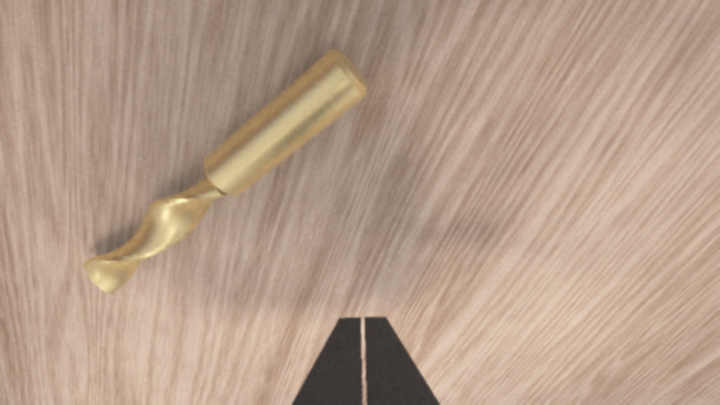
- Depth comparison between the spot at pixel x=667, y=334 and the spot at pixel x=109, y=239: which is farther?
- the spot at pixel x=667, y=334
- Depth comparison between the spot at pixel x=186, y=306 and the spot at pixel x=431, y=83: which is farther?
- the spot at pixel x=186, y=306
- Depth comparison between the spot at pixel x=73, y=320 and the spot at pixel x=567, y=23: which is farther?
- the spot at pixel x=73, y=320
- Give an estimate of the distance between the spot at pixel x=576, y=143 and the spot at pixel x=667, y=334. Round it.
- 4 inches
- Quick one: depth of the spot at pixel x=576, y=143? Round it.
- 4 inches
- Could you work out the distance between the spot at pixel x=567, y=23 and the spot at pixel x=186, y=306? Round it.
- 5 inches
